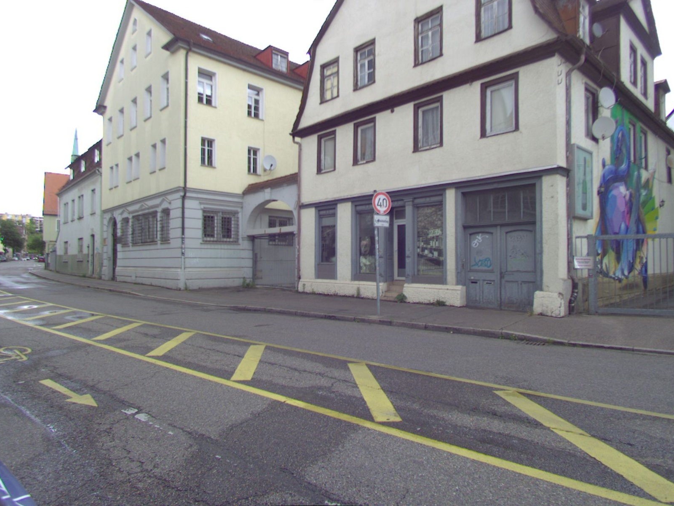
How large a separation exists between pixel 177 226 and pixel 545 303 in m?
15.0

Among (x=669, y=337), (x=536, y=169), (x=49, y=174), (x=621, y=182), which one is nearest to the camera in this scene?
(x=669, y=337)

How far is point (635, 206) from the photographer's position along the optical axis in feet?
50.0

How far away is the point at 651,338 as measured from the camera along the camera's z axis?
318 inches

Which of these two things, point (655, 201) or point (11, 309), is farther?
point (655, 201)

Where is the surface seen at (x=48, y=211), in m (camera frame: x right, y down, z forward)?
(-37.32, -5.26, 52.79)

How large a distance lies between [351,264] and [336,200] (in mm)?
2443

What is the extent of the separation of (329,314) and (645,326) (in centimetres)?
717

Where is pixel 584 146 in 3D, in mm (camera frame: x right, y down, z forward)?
(6917, -2909, 12040)

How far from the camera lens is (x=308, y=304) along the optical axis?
13.7 meters

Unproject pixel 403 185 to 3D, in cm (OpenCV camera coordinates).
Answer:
(218, -217, 1394)

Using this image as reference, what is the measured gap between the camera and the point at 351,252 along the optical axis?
1561 cm

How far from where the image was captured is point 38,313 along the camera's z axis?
11107 mm

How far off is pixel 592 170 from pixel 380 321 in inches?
284

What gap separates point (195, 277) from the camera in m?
19.1

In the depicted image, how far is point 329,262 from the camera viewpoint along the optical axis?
16.7 meters

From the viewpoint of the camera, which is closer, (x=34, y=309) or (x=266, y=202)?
(x=34, y=309)

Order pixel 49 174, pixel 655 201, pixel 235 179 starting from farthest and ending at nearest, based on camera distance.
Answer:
pixel 49 174
pixel 235 179
pixel 655 201

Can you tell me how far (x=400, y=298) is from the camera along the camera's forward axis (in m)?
13.6

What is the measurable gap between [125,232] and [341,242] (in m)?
15.1

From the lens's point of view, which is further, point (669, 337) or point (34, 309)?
point (34, 309)

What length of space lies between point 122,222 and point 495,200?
67.1 ft

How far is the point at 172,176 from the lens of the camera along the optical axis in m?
19.1
